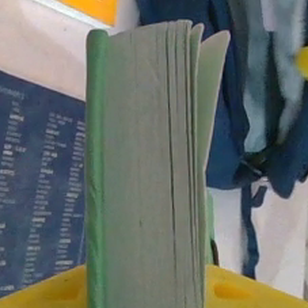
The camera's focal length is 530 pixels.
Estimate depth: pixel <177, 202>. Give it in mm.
65 millimeters
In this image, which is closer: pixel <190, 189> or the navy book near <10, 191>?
pixel <190, 189>
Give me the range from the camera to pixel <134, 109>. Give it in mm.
66 millimeters
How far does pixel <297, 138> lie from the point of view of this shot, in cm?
48.7 centimeters
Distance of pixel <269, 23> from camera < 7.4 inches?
no
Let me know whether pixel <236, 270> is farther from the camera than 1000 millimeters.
no
